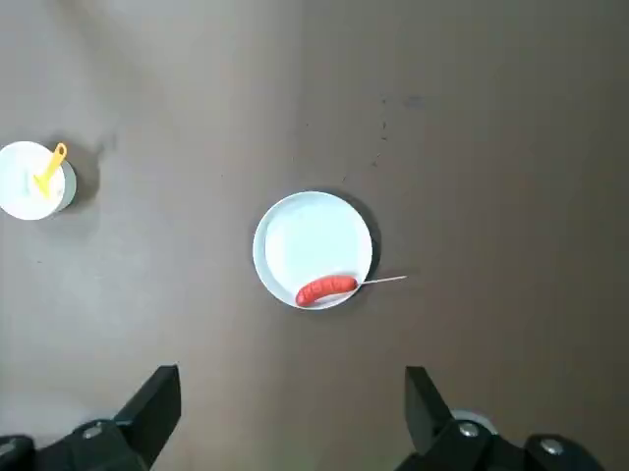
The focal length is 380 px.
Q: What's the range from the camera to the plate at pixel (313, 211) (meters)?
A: about 0.595 m
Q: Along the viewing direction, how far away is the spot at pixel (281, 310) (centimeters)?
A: about 61.8 cm
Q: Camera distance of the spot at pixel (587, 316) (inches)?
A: about 23.4 in
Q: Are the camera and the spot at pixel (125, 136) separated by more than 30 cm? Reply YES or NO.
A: YES
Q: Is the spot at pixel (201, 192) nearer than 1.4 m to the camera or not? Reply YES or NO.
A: YES
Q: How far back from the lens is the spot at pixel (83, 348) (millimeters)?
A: about 641 mm
